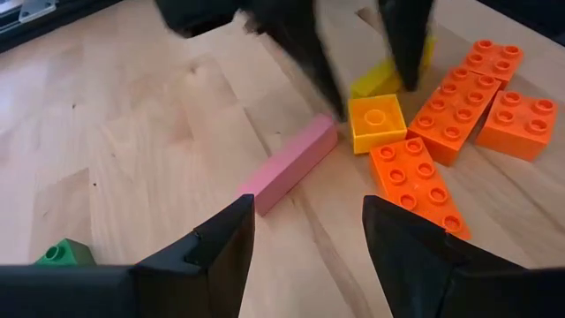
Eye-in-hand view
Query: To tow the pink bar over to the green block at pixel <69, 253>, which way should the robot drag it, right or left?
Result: left
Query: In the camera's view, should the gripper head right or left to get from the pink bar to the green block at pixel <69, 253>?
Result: left
